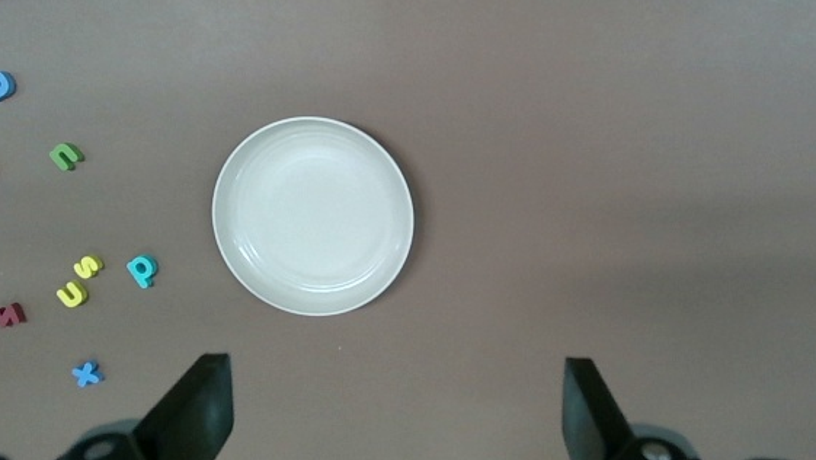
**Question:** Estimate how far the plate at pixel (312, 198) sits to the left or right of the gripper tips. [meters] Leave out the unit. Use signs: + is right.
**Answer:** -0.114

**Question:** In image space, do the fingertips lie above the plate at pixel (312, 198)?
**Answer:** no

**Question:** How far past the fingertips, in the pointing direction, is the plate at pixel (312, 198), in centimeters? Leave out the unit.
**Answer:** 40.1

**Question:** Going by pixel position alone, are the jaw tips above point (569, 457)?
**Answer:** yes

